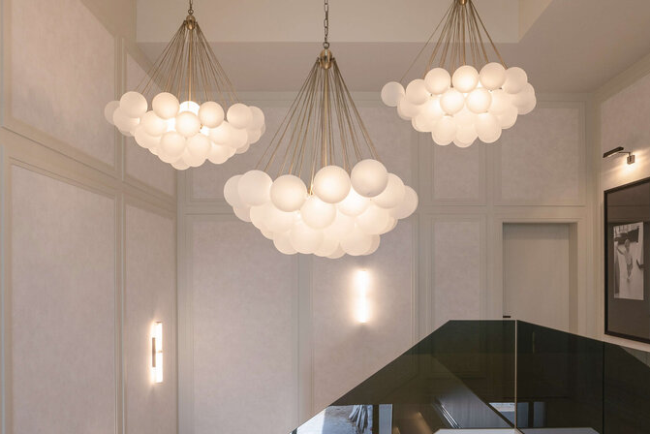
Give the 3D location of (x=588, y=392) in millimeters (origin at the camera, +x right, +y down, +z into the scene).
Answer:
(1445, 967, 2734)

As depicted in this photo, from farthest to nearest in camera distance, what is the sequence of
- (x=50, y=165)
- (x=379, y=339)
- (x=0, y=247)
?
(x=379, y=339) > (x=50, y=165) > (x=0, y=247)

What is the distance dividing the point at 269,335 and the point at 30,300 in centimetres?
292

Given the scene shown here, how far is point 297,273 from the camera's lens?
17.5ft

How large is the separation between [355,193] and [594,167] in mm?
4212

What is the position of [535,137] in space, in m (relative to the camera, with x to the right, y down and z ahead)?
(2.16, -0.79, 5.41)

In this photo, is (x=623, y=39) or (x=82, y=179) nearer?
(x=82, y=179)

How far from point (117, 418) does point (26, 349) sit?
132cm

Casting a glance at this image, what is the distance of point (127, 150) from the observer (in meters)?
4.10

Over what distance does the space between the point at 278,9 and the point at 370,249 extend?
297 cm

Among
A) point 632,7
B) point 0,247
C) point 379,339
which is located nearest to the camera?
point 0,247

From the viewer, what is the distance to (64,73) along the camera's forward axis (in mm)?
3107

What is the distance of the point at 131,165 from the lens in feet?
13.7

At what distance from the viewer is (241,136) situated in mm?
2730

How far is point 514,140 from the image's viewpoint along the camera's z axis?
17.8 feet

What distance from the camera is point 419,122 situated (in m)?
2.53

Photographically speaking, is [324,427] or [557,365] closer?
[557,365]

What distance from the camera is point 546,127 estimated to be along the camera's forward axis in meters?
5.41

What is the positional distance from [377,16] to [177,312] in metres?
3.31

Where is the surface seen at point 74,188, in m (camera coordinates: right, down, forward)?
(-1.48, -0.15, 3.17)

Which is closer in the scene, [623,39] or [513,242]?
[623,39]

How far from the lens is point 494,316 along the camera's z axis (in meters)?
5.24

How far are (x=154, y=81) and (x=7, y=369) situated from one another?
122 inches
